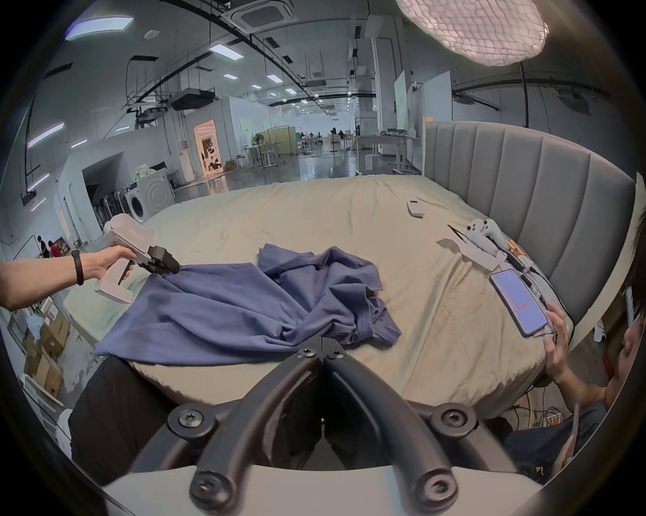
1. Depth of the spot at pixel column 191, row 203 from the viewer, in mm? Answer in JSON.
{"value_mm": 1072}
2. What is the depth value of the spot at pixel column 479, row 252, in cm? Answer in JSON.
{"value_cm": 37.7}
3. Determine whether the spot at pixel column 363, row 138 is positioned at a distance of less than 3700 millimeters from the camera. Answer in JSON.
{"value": true}
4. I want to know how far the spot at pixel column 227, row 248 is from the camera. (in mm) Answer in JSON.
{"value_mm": 505}
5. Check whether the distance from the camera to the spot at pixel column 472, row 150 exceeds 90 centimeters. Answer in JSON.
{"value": false}
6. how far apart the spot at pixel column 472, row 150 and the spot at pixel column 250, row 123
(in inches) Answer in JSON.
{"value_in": 310.3}
